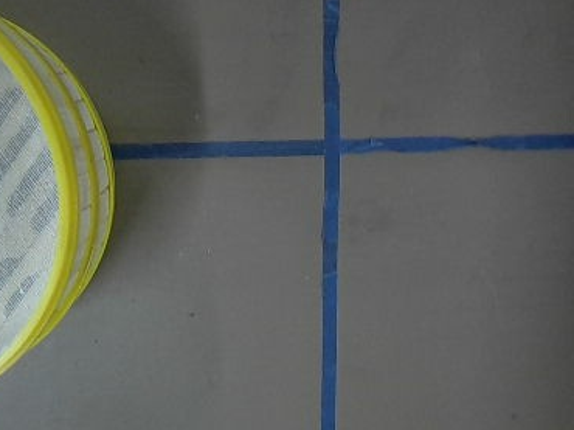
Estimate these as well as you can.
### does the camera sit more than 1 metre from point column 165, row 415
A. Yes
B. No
B.

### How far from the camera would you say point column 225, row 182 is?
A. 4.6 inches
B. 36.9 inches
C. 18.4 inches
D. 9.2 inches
C.

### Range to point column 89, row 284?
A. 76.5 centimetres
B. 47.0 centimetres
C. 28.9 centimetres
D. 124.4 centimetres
B.

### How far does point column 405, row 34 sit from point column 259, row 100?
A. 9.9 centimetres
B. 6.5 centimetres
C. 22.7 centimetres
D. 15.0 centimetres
A.

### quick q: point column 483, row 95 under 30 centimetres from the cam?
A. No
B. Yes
A.

